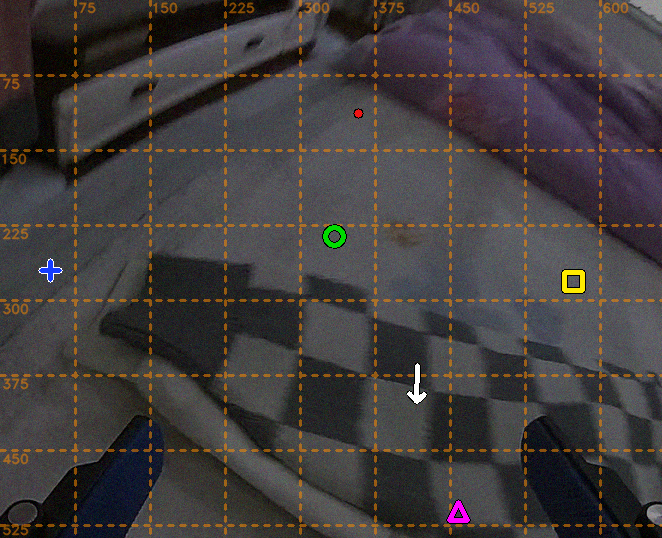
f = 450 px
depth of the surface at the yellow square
455 mm
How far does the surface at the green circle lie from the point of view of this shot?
392 mm
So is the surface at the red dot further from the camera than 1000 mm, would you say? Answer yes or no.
no
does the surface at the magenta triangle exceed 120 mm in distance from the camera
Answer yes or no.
yes
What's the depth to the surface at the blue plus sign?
295 mm
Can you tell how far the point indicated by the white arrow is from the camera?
258 mm
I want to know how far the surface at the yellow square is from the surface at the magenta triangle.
338 mm
